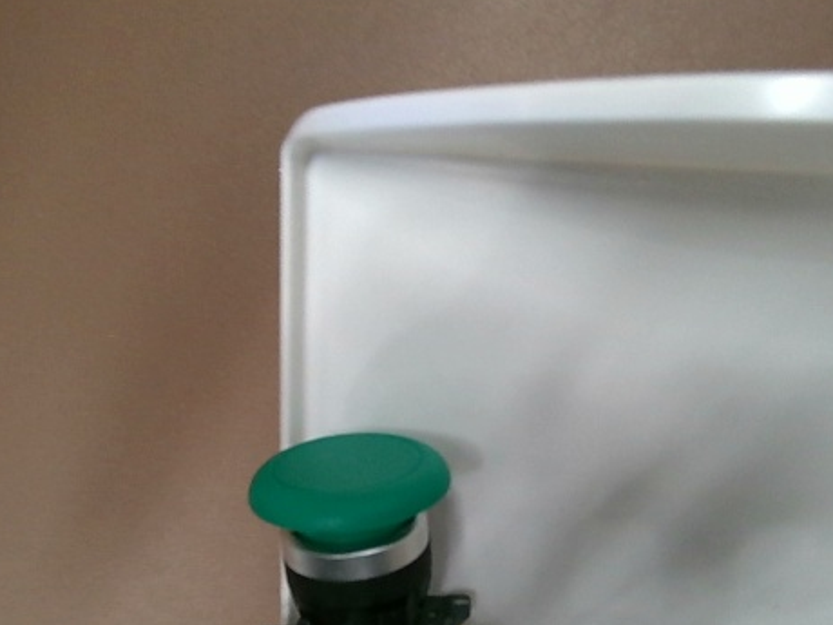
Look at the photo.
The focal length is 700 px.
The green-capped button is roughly 3.8 cm across.
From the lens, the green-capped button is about 13.3 cm away.
